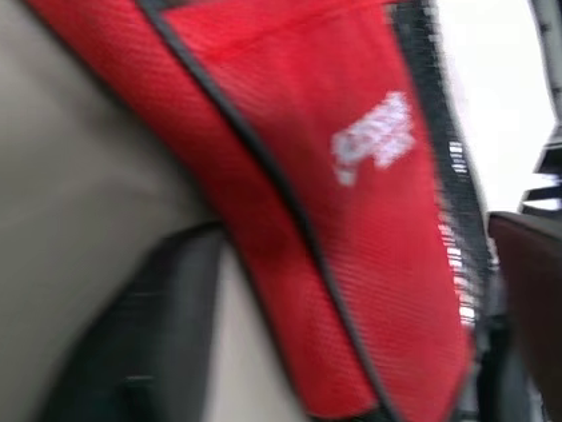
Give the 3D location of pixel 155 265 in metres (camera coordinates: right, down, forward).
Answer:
(-0.020, 0.008, 0.085)

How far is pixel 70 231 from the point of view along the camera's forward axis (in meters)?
0.08

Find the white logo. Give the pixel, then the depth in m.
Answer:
(373, 131), 0.123 m

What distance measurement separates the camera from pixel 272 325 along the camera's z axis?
0.11 meters

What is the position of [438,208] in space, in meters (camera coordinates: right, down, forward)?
(0.046, -0.001, 0.153)

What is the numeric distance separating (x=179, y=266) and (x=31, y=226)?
0.02 m

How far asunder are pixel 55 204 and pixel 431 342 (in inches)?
3.90

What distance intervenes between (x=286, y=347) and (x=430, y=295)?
0.05m

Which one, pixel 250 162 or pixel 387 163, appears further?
pixel 387 163

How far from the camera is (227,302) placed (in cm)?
10.2

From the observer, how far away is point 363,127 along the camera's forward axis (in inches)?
4.71

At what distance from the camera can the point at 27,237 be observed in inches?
2.90

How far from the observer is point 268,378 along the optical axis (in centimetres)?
11.0

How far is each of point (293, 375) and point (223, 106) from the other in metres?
0.06

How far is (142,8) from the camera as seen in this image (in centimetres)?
7.6

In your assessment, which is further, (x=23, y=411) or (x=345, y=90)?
(x=345, y=90)

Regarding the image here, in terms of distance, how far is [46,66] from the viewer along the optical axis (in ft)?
0.25
